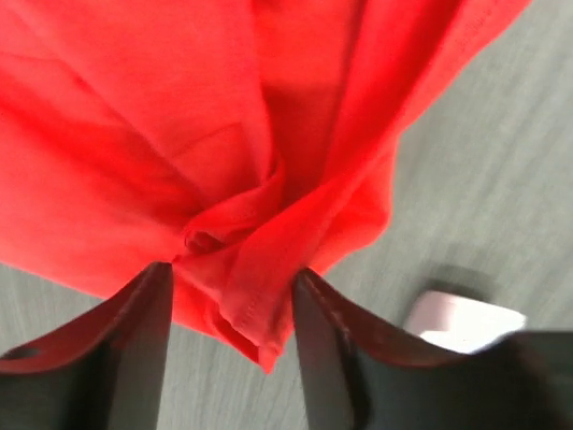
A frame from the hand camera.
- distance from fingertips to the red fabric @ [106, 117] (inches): 2.9
